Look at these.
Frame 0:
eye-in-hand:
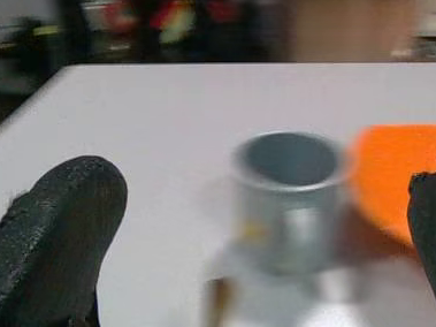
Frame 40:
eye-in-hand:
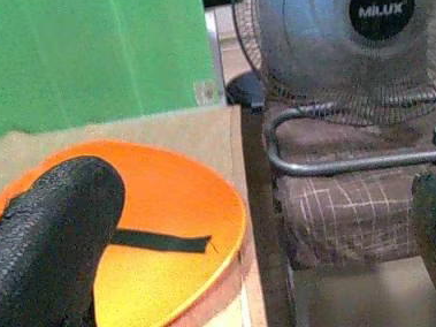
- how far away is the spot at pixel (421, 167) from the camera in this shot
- 78.9 cm
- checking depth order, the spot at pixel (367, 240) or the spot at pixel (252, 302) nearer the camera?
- the spot at pixel (252, 302)
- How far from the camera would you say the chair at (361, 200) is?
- 76.4 cm
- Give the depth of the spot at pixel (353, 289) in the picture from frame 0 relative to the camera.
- 40.2 cm
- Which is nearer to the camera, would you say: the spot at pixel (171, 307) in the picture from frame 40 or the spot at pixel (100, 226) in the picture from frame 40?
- the spot at pixel (100, 226) in the picture from frame 40
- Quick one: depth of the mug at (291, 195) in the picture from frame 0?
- 37.1 cm
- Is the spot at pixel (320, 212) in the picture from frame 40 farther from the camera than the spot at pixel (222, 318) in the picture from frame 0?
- yes
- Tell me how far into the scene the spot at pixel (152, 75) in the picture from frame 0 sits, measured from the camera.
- 86.2 cm
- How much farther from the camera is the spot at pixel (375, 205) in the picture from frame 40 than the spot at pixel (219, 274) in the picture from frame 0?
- 33.7 cm
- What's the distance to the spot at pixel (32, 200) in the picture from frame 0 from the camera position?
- 7.6 cm
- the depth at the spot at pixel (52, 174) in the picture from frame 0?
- 8.6 cm
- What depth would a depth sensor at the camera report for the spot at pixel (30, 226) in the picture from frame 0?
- 7.0 cm
